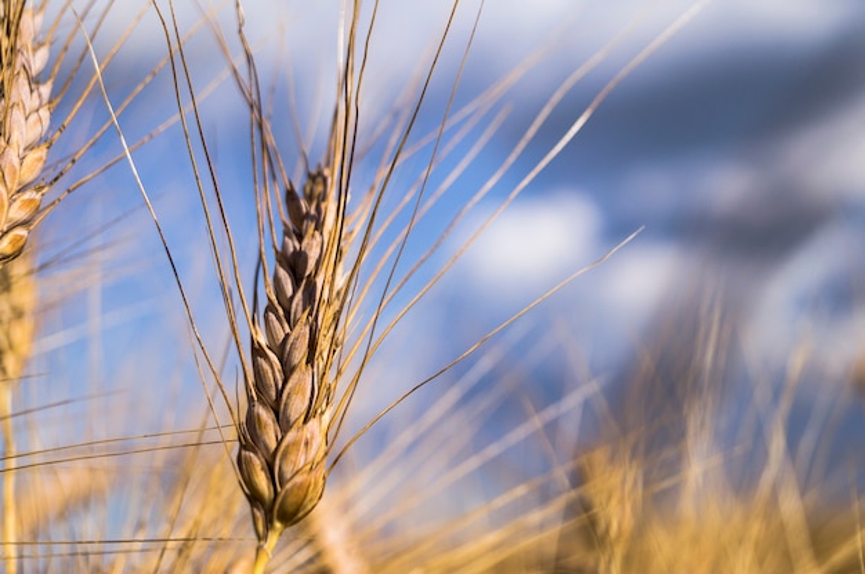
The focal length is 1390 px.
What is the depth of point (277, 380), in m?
0.253
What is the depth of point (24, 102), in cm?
28.1
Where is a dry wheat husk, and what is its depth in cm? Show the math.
Position in the image: (293, 369)
Edges: (268, 551), (318, 170)
Size in pixels = sqrt((318 - 268)^2 + (551 - 170)^2) = 384 px
Real size: about 7.0 cm
Depth = focal length * real size / size in pixels = 1390 * 7.0 / 384 = 25.3 cm
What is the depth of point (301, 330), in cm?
25.3
